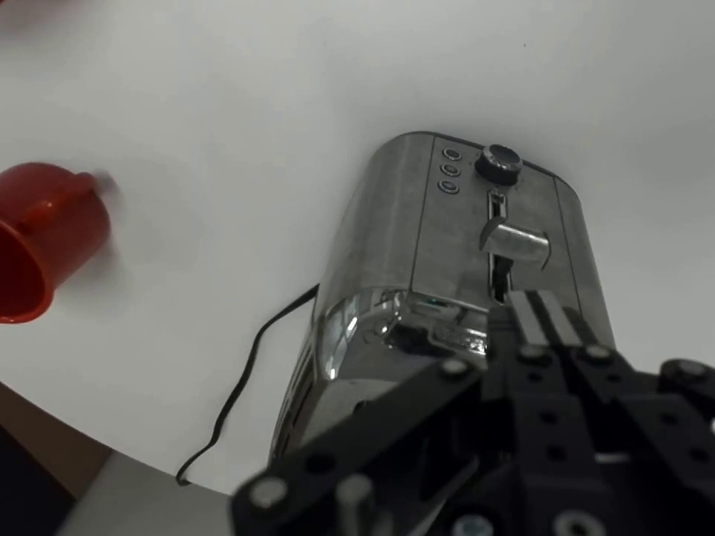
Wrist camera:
Measured across, the knob comes to 25 mm.
The actual distance between the switch at (518, 244) and the toaster at (443, 260) is close to 36 mm.
The nearer to the camera, of the knob and the switch, is the switch.
